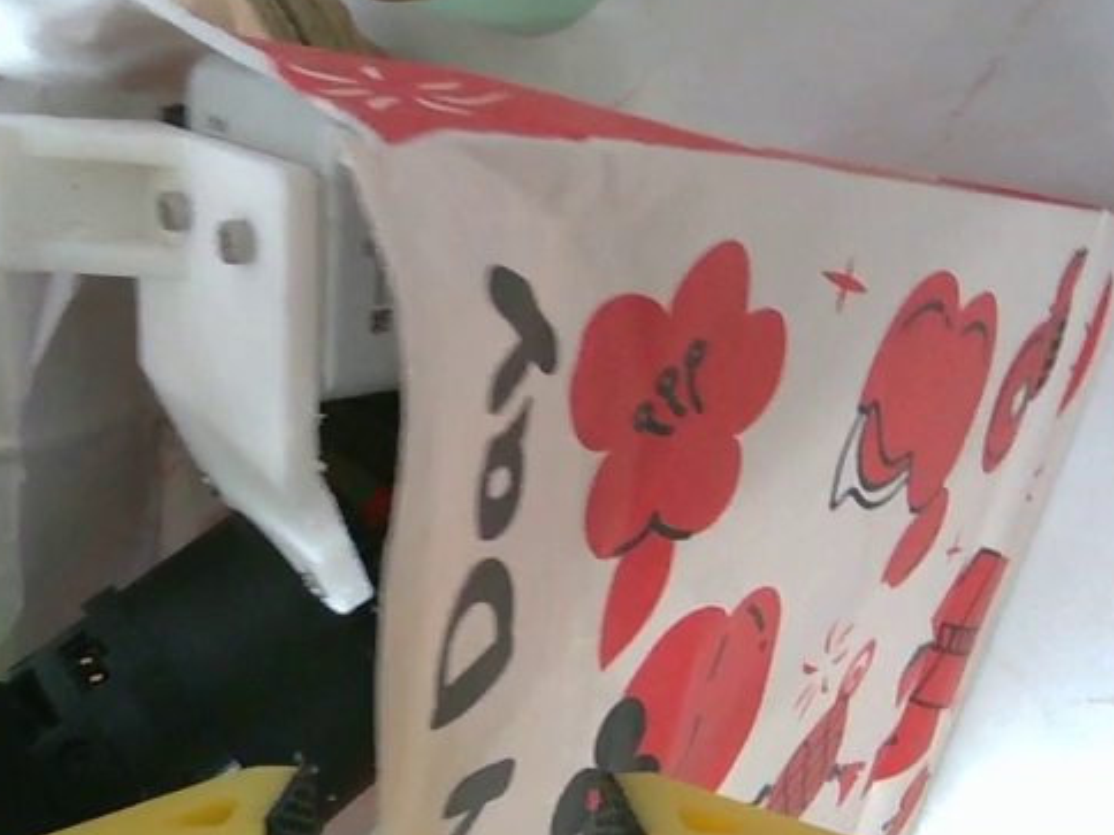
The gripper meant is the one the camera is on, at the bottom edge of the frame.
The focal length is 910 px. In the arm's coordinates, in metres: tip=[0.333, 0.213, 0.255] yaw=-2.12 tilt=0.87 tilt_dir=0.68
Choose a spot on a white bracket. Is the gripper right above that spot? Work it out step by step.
White bracket: pixel (208, 281)
Where the gripper would land: (1094, 490)
Error right in the picture ≈ -0.058 m
Error up in the picture ≈ 0.054 m
Picture right, in the arm's axes = (cos(yaw), sin(yaw)) = (cos(-2.12), sin(-2.12)) = (-0.522, -0.853)
Picture up, in the arm's axes = (-sin(yaw), cos(yaw)) = (0.853, -0.522)
Move = error right * picture right + error up * picture up = -0.058 * (-0.522, -0.853) + 0.054 * (0.853, -0.522) = (0.076, 0.021) m
New position = tip + move = (0.333, 0.213) + (0.076, 0.021) = (0.409, 0.234) m
Length of the move = sqrt(0.076^2 + 0.021^2) = 0.079 m
Lined up (within 0.02 m)? 0.079 >= 0.02, so no
